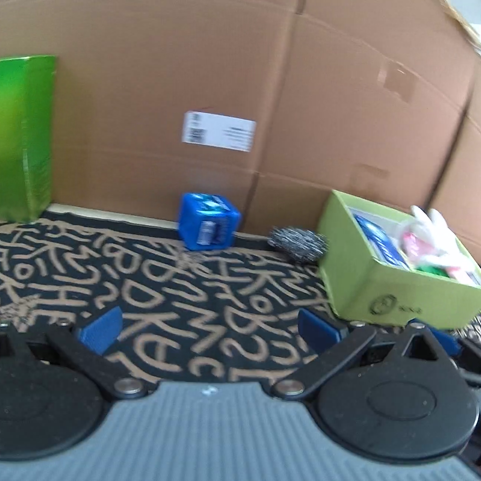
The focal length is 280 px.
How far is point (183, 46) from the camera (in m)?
0.26
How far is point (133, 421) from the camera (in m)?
0.05
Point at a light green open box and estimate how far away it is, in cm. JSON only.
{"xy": [404, 292], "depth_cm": 24.3}
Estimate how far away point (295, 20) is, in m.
0.23
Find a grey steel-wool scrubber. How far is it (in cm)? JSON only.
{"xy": [297, 242], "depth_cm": 34.9}
